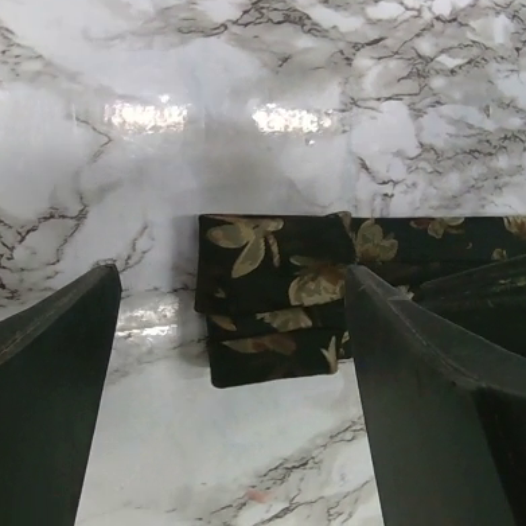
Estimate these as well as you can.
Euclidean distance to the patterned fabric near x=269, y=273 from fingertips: 49 millimeters
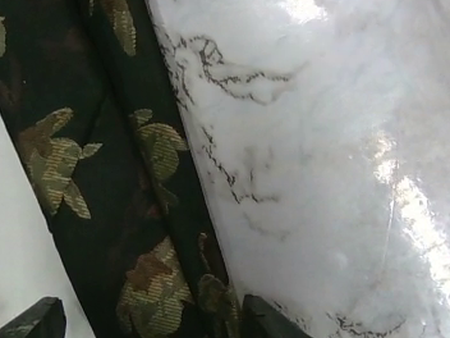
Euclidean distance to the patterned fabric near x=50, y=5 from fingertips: 86 millimeters
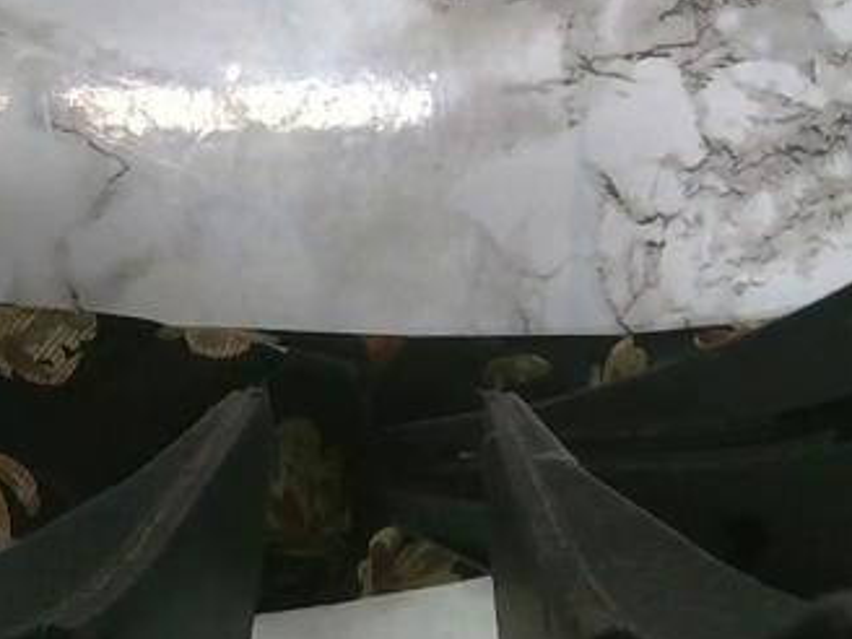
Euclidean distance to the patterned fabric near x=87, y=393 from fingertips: 50 millimeters
